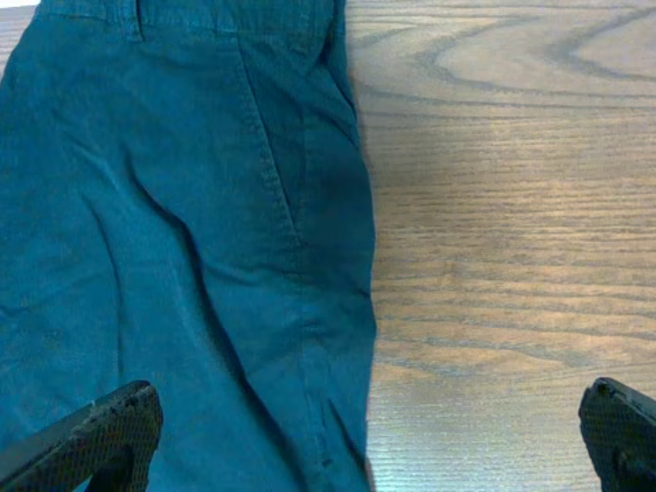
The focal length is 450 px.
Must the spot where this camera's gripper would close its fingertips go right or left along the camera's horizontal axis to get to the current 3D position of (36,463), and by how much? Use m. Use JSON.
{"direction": "left", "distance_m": 0.050}

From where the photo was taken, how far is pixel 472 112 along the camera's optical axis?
1.129 feet

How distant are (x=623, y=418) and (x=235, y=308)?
228 millimetres

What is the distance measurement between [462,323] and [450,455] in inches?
3.38

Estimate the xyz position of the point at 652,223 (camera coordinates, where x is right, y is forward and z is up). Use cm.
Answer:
(23.6, 29.9, 1.7)

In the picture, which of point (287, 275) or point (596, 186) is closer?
point (287, 275)

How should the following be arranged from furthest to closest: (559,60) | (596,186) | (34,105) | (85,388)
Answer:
1. (559,60)
2. (596,186)
3. (34,105)
4. (85,388)

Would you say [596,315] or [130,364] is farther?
[596,315]

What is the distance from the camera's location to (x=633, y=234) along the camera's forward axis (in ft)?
0.982

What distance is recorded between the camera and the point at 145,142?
0.284 metres

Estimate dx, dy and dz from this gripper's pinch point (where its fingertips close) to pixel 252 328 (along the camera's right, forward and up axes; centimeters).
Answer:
(-5.3, 17.8, -1.6)

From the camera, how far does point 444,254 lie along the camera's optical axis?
315 mm

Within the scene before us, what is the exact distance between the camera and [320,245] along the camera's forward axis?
0.288 metres

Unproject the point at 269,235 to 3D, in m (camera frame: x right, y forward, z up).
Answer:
(-0.036, 0.285, 0.006)

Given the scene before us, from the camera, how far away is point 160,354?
0.876 feet

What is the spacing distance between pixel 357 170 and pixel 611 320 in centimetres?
20.3

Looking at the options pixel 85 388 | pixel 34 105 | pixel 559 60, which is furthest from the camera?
pixel 559 60

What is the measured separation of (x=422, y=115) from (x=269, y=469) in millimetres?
272

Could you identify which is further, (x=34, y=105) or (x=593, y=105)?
(x=593, y=105)

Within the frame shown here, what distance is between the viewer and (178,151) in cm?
28.5

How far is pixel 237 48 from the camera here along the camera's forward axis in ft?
0.994

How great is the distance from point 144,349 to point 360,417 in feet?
0.442

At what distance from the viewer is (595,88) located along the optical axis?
0.335 m

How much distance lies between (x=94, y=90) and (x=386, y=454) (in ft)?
0.964

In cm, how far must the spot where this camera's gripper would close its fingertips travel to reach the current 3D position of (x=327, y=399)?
18.7

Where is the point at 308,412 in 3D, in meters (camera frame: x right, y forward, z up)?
(-0.011, 0.266, -0.099)

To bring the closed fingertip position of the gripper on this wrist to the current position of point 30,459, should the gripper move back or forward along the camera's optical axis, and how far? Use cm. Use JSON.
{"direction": "back", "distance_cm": 2.8}
